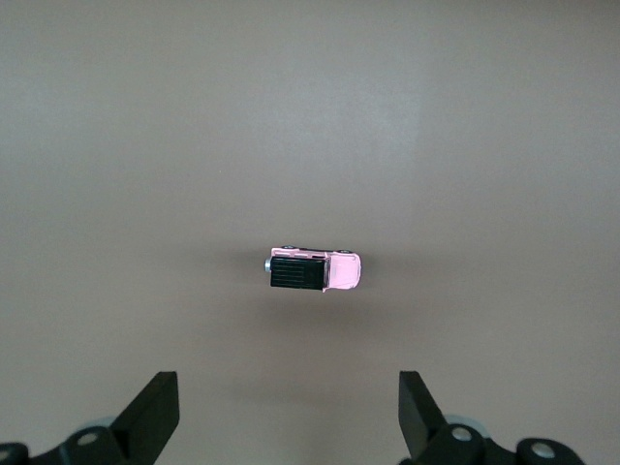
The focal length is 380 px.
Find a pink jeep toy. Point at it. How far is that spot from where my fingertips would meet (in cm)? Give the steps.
Where the fingertips would meet: at (289, 378), depth ≈ 16.4 cm
Pink jeep toy: at (300, 268), depth ≈ 49.4 cm
Ahead = object depth − fingertip depth = 49.4 − 16.4 = 33.0 cm
Right of the fingertips ≈ -0.6 cm
Down from the fingertips ≈ -2.0 cm
Total distance = √(ahead² + right² + down²) = √(33.0² + (-0.6)² + (-2.0)²) = 33.1 cm
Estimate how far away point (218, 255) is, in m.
0.56
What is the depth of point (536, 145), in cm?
50.5
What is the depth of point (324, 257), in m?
0.50
